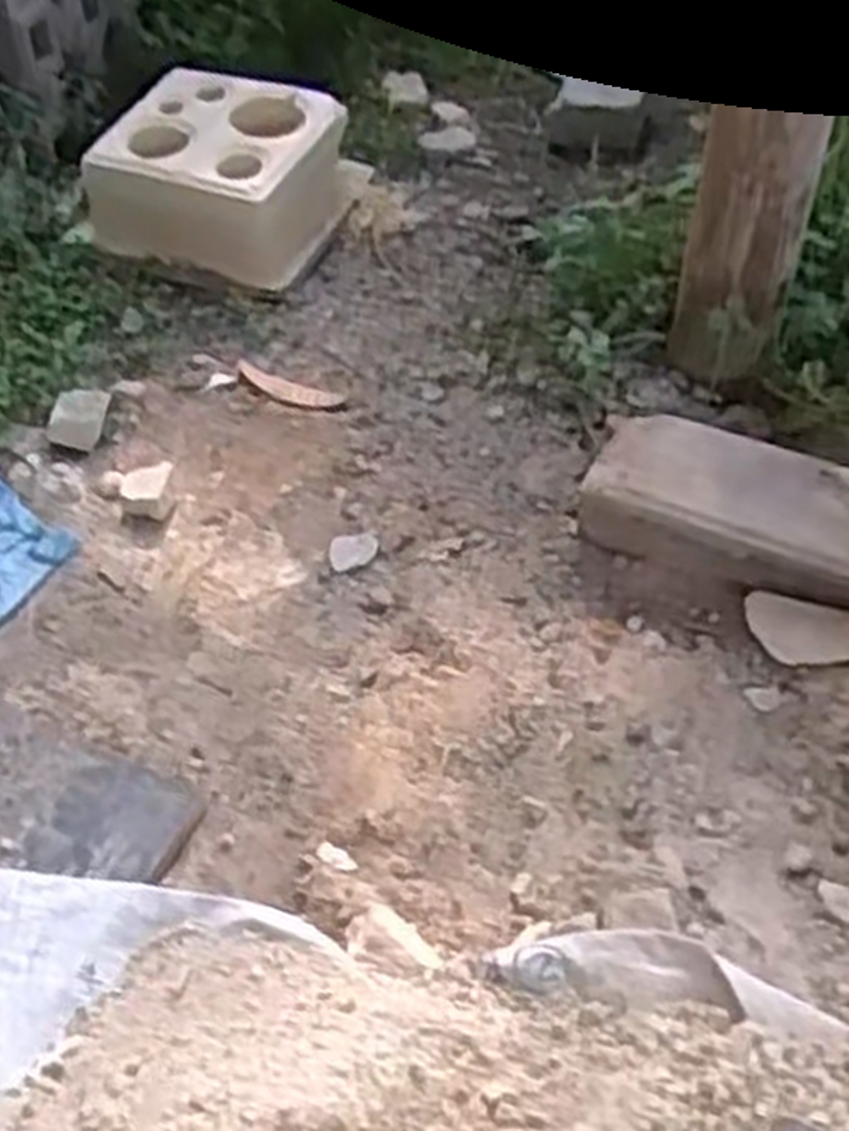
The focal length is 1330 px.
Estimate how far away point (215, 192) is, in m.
1.329
